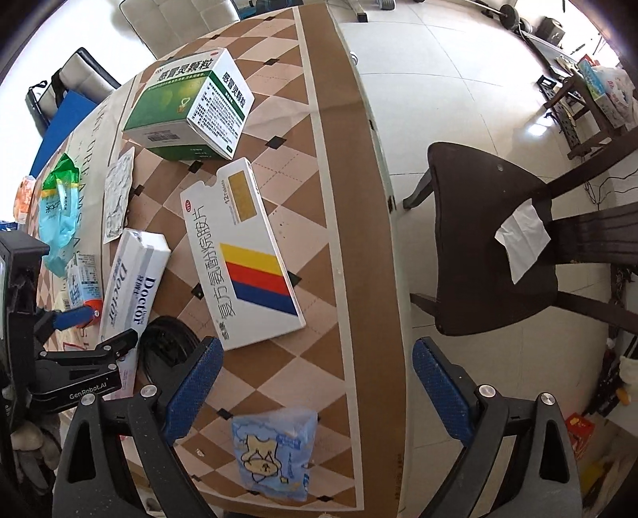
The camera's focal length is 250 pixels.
how far away is point (236, 284) from the camera in this shot
Give it in inches. Return JSON.
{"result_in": 7.4}

Could you estimate how far point (324, 81) is from the camera? Give it in inches. Return JSON.
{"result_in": 7.0}

How big is the depth gap between point (442, 329) and point (233, 201)? Give it in inches. Return JSON.
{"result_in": 11.1}

Compared with point (422, 225), is point (490, 302) closer to the camera? Return JSON.
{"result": true}

Determine whether point (518, 266) is located at a distance greater than 10 inches from the camera. Return JSON.
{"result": true}

